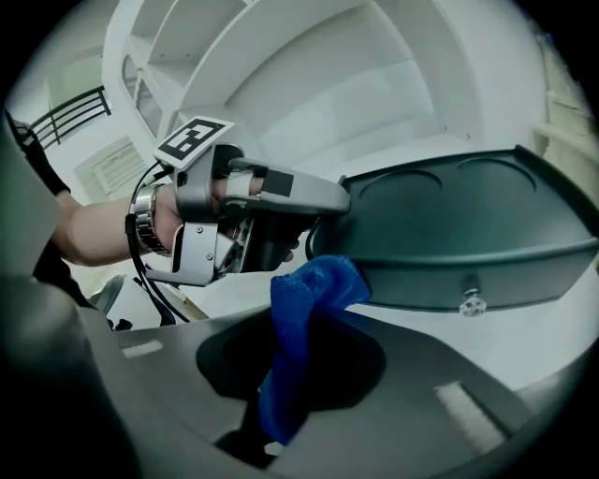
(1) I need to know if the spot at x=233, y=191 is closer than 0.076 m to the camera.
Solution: no
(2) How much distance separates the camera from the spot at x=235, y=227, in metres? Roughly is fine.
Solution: 0.13 m
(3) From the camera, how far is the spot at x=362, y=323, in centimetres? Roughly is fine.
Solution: 7 cm
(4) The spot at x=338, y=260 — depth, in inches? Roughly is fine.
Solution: 4 in
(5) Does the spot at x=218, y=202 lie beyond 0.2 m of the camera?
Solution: no
